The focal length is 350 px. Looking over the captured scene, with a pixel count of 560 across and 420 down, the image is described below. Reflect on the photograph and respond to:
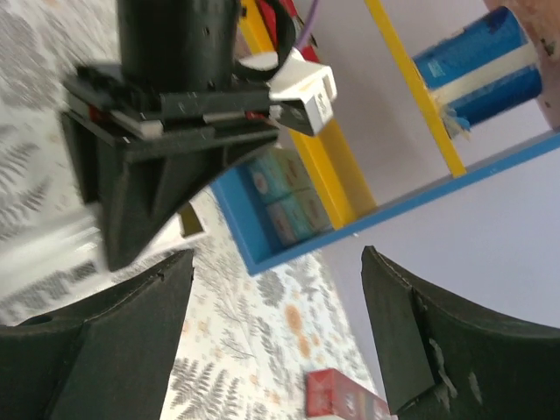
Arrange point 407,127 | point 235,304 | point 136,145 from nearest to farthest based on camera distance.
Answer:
point 136,145 < point 235,304 < point 407,127

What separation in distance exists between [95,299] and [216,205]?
36.1 cm

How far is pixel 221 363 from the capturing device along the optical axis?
1.131 feet

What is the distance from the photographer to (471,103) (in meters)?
0.361

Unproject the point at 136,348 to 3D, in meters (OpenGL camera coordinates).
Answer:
(-0.039, -0.037, -0.092)

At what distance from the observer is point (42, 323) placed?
0.071 metres

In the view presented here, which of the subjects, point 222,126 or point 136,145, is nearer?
point 136,145

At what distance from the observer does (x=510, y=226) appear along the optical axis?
53.2cm

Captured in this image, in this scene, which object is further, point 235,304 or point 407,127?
point 407,127

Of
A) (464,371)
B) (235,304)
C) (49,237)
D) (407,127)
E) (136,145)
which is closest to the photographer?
(464,371)

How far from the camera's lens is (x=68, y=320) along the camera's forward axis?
7.3 cm

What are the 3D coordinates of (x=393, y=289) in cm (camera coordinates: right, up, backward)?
(3.6, -2.5, -10.9)

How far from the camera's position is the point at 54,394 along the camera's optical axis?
6.2cm

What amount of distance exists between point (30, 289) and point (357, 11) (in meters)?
0.679

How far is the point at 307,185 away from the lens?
0.548 meters

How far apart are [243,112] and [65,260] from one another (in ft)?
0.397

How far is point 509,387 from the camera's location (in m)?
0.056

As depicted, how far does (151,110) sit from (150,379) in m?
0.100

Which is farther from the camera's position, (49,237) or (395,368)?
(49,237)

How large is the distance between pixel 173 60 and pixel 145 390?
0.431ft

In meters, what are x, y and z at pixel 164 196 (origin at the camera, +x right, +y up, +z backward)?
(-0.061, 0.007, -0.182)

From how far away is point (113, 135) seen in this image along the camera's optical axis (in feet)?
0.460

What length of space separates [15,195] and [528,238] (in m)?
0.637
